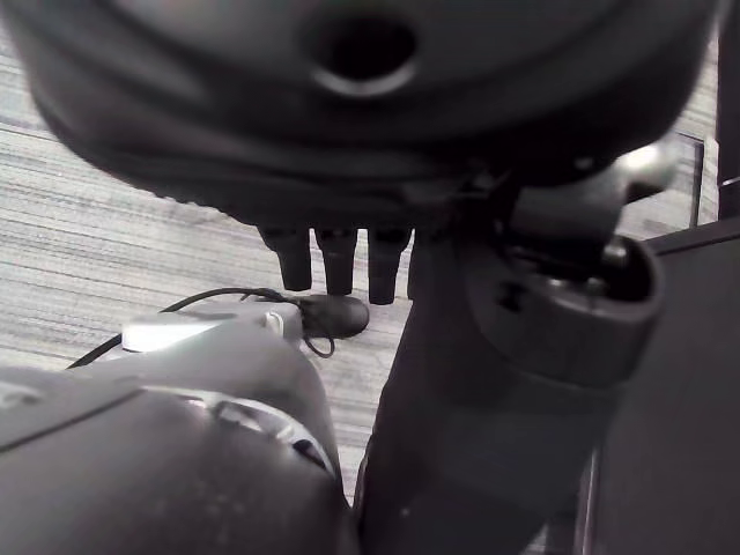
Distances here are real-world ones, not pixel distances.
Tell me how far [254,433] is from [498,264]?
81 millimetres

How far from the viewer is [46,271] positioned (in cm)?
53.0

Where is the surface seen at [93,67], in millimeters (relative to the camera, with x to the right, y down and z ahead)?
(-36, -29, 44)

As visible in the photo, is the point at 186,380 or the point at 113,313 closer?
the point at 186,380

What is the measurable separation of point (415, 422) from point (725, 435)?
1.007 ft

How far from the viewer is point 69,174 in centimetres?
54.6

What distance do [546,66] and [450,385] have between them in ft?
0.155

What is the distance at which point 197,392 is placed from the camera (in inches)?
4.09

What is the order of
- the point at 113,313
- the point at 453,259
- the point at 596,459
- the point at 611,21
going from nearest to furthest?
the point at 611,21 → the point at 453,259 → the point at 596,459 → the point at 113,313

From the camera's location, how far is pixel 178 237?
557 mm

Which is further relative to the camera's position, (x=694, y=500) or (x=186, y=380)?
(x=694, y=500)

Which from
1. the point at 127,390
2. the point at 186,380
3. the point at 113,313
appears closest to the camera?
the point at 127,390

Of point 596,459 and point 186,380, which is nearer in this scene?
point 186,380

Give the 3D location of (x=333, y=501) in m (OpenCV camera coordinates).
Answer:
(-0.010, 0.057, 0.093)

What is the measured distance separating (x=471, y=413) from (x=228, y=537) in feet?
0.174

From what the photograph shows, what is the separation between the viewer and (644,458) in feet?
0.986

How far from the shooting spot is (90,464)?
0.069m

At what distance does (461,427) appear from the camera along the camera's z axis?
0.202ft

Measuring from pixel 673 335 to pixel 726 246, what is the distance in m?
0.080

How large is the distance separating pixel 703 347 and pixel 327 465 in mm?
316

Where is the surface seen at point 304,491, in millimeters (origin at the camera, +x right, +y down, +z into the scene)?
(-17, 52, 88)

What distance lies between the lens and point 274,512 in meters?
0.077

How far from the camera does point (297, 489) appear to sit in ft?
0.286
